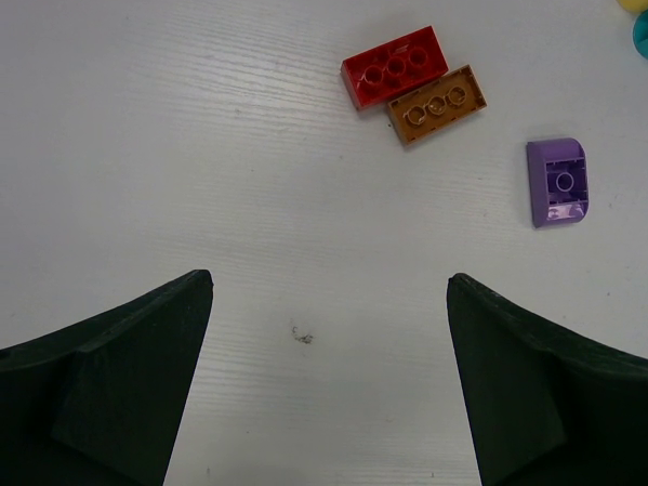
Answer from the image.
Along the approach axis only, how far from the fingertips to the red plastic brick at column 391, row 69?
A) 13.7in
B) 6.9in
B)
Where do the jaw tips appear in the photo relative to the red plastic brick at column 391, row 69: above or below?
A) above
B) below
B)
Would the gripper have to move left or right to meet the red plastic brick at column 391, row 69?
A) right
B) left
A)
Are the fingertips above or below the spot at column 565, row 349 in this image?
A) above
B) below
A)
